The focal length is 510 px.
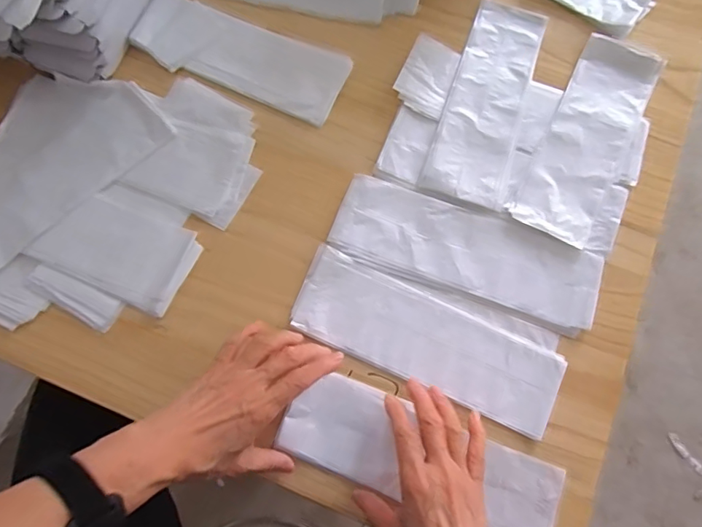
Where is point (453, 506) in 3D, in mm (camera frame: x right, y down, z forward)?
(75, 176, 381)

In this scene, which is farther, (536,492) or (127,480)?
(536,492)

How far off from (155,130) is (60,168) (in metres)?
0.097

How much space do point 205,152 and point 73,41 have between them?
15.2cm

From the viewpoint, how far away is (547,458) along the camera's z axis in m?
0.474

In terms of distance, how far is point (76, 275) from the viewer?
1.595 ft

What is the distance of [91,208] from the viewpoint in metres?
0.492

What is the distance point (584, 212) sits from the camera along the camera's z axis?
1.670ft

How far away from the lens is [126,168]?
0.509 m

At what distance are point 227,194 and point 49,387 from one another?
26.8cm

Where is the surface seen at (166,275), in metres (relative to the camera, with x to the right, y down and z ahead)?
(-0.174, 0.011, 0.483)

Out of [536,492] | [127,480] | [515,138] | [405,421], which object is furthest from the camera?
[515,138]

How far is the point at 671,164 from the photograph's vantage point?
1.719ft

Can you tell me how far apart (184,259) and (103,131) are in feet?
0.523

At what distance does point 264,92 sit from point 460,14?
0.235m

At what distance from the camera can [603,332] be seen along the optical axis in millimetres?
489

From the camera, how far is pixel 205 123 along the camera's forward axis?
518mm

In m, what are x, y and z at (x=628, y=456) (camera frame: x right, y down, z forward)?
(0.493, 0.341, 0.926)

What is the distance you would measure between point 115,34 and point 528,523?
1.986ft

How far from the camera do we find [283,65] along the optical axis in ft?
1.751

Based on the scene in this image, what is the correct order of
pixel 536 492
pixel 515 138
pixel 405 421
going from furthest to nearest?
1. pixel 515 138
2. pixel 536 492
3. pixel 405 421

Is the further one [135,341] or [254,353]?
[135,341]

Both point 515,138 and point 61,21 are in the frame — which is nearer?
point 61,21
